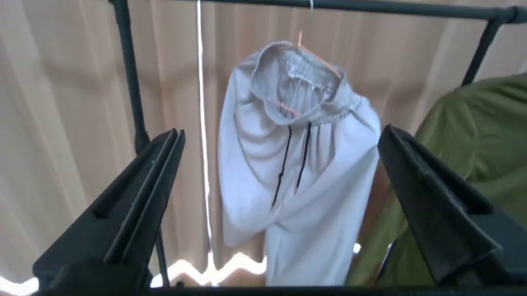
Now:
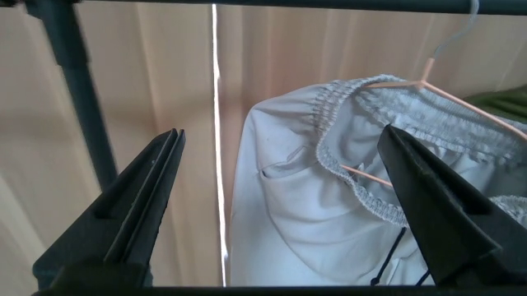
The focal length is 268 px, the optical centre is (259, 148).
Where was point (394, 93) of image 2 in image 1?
[291, 52]
